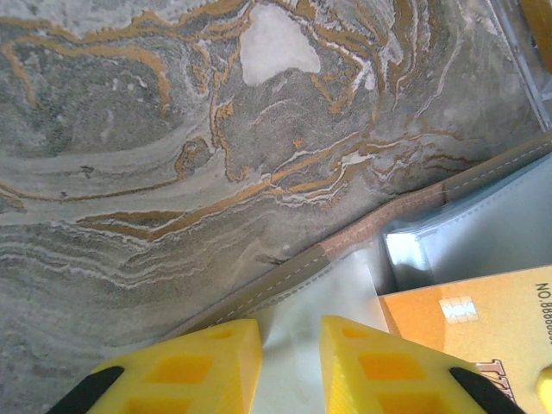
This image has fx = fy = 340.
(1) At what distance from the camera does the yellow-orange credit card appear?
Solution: 9.6 cm
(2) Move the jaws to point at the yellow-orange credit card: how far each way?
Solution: 6.0 cm to the right / 0.1 cm up
